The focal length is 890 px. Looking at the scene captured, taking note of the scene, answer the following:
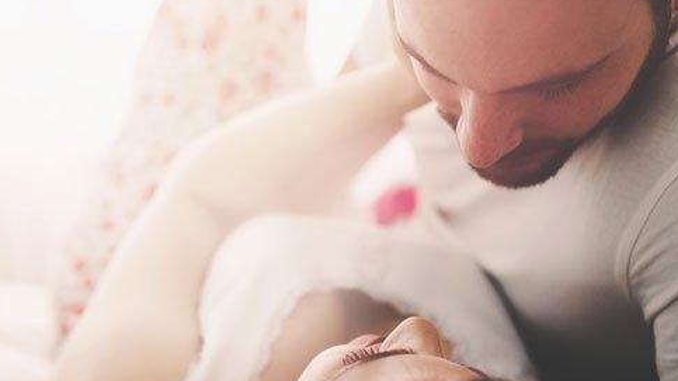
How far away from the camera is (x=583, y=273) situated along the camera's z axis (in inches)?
22.1

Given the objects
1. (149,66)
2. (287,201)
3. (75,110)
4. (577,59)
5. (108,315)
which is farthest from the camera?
(75,110)

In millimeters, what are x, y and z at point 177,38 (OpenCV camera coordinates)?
(-164, -153, 904)

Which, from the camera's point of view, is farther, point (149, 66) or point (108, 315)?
point (149, 66)

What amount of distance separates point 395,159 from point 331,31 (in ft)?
0.54

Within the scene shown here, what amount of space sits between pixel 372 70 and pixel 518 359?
280 millimetres

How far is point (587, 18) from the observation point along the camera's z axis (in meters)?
0.46

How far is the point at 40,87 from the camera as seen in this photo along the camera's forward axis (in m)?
1.55

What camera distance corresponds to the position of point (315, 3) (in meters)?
1.05

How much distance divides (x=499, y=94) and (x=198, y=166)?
25 cm

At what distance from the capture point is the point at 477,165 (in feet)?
1.74

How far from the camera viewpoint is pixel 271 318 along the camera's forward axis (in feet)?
1.56

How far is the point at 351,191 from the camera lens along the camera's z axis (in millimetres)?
738

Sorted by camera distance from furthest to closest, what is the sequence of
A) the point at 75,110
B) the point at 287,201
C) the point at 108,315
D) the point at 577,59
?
the point at 75,110
the point at 287,201
the point at 108,315
the point at 577,59

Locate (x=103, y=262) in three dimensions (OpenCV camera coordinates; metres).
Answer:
(-0.24, 0.07, 0.88)

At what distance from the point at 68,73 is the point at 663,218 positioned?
119 centimetres

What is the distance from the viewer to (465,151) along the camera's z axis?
0.52 m

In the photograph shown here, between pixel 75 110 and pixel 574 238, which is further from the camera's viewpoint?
pixel 75 110

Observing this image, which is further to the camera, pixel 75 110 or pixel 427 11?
pixel 75 110

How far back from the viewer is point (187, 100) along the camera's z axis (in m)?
0.88

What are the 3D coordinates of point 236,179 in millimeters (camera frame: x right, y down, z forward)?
(-75, -8, 647)

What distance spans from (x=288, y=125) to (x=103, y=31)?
0.83 meters
